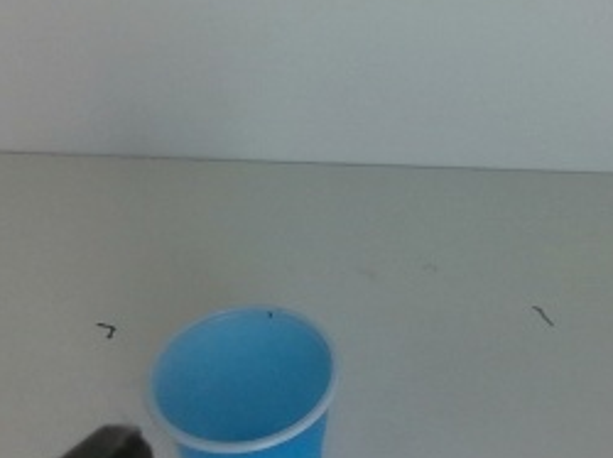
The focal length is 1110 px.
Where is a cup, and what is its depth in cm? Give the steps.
Location: (243, 368)
Endpoints: (160, 423), (324, 423)
Size in the image = 324 - 160 = 164 px
True size ~ 6.1 cm
Distance from the camera = focal length * true size / size in the image = 1110 * 6.1 / 164 = 41.3 cm
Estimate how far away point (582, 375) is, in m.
0.527
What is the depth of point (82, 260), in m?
0.578
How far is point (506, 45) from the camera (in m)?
0.588
